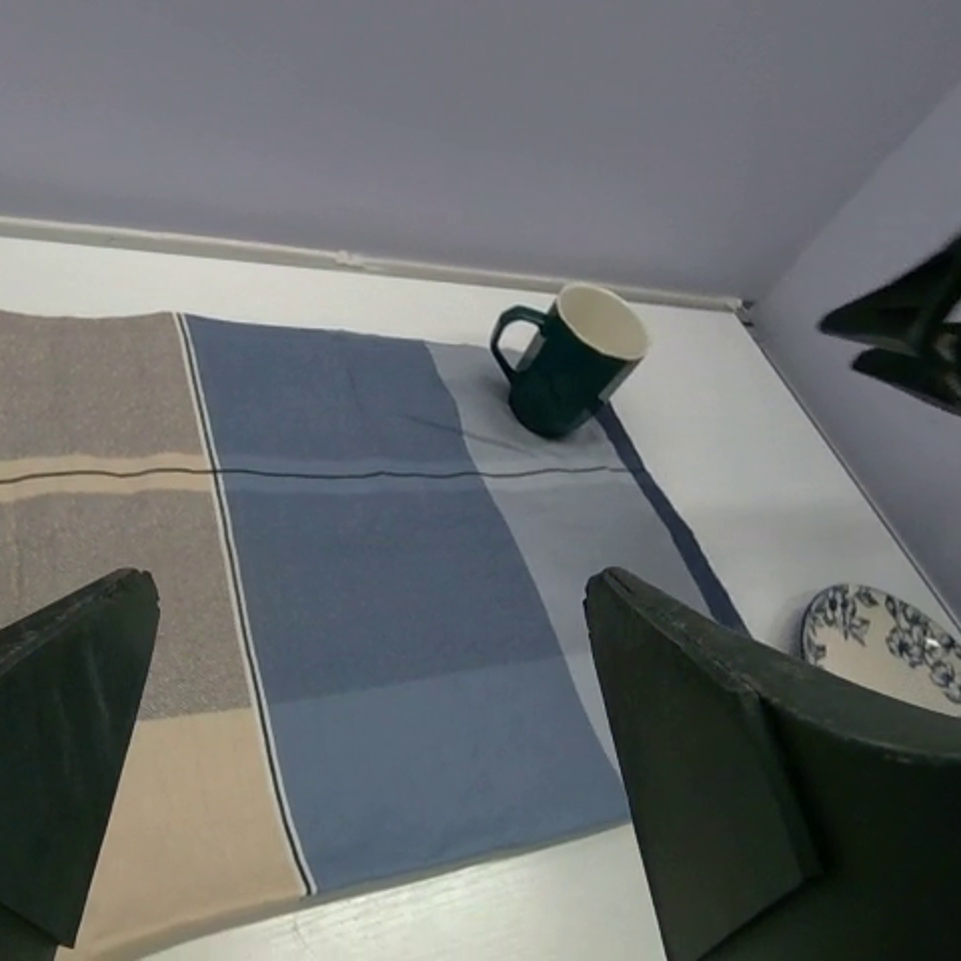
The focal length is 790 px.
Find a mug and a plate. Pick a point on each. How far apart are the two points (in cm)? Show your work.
Mug: at (565, 361), depth ≈ 60.0 cm
Plate: at (899, 645), depth ≈ 66.3 cm
Gap across the image ≈ 37.9 cm
Depth gap = 66.3 − 60.0 = 6.3 cm
Total distance = √(gap across the image² + depth gap²) = √(37.9² + 6.3²) = 38.4 cm
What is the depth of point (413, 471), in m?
0.580
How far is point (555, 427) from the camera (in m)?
0.653
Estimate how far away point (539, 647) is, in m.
0.527
